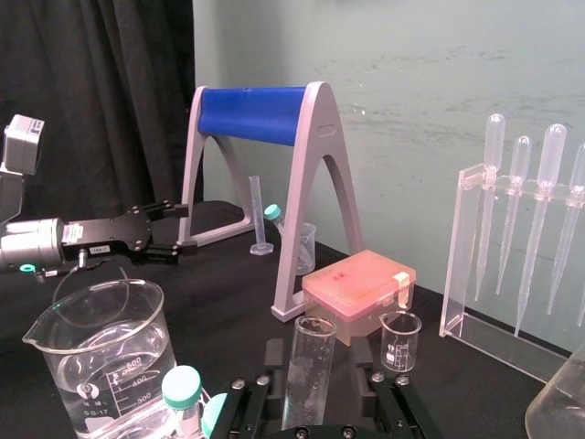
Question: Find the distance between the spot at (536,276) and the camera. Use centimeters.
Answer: 60.6 cm

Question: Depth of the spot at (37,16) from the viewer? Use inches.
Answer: 38.1 in

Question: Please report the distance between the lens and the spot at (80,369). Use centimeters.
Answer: 25.2 cm

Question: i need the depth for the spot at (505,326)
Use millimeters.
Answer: 405 mm

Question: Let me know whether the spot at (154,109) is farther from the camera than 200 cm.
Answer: no

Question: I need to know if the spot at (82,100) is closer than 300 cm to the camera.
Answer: yes

